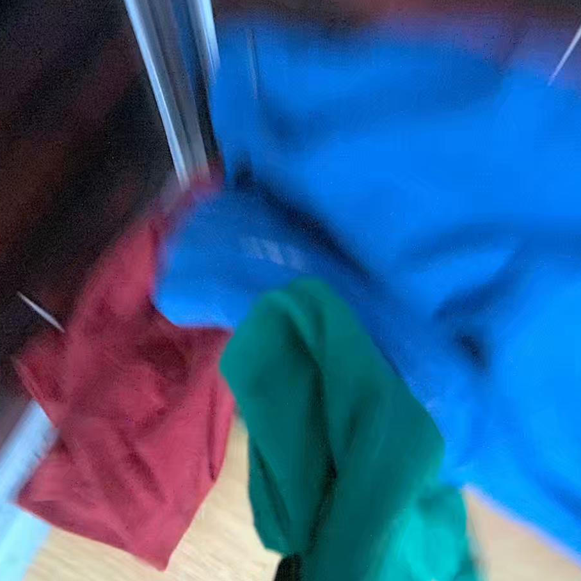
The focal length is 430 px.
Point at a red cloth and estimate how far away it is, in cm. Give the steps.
Pixel: (98, 368)
Endpoints: (50, 337), (226, 437)
Size in the image = √((226 − 50)² + (437 − 337)²) = 202 px
Real size ≈ 14.1 cm
Distance = focal length × real size / size in the image = 430 × 14.1 / 202 = 30.0 cm
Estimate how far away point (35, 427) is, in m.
0.312
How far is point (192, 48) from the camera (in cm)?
25.8
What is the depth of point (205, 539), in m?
0.305
